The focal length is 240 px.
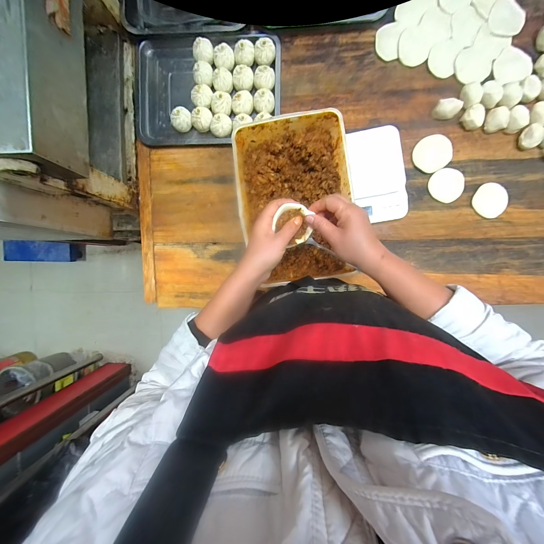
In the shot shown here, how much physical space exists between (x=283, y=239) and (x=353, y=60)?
51.5cm

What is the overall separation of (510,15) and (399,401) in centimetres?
87.5

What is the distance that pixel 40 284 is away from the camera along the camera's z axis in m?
1.506

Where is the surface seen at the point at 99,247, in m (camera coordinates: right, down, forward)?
(-1.087, -0.153, 1.541)

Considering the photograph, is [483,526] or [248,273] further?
[248,273]

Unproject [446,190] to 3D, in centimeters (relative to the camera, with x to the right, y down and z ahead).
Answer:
(39.6, -18.5, 55.6)

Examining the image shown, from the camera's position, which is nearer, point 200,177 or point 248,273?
point 248,273

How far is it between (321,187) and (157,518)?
54.3 centimetres

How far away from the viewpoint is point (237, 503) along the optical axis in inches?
5.13

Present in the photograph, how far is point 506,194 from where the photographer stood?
55.3cm

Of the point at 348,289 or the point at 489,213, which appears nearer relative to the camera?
the point at 348,289

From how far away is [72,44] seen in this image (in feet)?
1.140

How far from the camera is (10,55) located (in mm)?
285

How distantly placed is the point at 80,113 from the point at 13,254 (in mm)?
1602

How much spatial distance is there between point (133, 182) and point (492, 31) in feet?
2.910

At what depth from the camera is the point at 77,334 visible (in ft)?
5.030

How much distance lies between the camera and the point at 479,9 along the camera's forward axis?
53.8 cm

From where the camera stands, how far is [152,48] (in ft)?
1.923

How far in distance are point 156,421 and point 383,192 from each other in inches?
22.06

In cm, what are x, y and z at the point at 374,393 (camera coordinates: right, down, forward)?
(6.6, 7.9, 15.8)

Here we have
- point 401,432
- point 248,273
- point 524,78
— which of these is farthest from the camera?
point 524,78

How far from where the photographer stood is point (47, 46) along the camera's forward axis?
1.017 feet

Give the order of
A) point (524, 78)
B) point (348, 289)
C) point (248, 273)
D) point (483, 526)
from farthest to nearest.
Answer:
point (524, 78) > point (248, 273) > point (348, 289) > point (483, 526)
